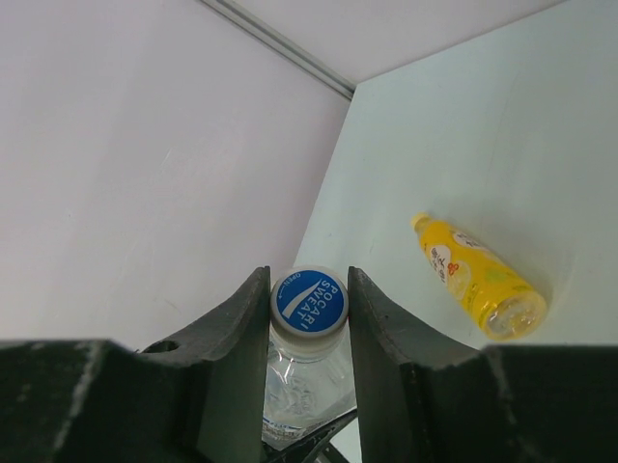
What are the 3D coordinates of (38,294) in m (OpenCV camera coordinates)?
(-0.500, 0.111, 0.679)

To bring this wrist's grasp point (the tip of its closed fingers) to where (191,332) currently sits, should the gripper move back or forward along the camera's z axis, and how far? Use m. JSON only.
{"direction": "back", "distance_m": 0.063}

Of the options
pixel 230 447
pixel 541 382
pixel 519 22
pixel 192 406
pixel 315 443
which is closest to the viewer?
pixel 541 382

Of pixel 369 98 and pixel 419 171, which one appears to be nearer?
pixel 419 171

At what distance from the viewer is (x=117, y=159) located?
0.719 metres

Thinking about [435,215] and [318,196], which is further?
[318,196]

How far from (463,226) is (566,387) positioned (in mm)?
522

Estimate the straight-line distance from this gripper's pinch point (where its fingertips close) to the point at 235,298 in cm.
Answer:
4.5

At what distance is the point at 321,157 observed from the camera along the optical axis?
3.090ft

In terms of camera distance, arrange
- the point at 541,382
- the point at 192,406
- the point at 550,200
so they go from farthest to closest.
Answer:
the point at 550,200, the point at 192,406, the point at 541,382

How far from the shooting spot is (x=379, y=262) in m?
0.638

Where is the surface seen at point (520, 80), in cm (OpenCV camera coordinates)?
(28.9, -21.3, 51.9)

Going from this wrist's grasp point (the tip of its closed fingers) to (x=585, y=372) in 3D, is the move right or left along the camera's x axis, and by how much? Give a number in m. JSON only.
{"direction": "right", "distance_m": 0.025}

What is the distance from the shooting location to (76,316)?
71.4 centimetres

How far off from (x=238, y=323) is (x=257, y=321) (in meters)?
0.016

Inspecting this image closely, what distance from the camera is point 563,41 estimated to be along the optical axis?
1.585 feet

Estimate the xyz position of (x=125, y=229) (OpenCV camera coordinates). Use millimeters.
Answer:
(-370, -9, 739)

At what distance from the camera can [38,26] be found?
63.6cm

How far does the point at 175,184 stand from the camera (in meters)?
0.777

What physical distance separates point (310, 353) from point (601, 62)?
513 millimetres

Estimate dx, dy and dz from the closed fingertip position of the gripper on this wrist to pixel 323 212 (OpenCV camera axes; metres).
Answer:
(0.025, -0.064, 0.689)

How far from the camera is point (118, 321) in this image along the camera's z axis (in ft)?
2.468

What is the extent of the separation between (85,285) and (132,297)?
8.9 cm

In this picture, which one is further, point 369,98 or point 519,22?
point 369,98

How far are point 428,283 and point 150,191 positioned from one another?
22.02 inches

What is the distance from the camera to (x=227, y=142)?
822mm

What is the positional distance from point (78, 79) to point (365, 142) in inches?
21.75
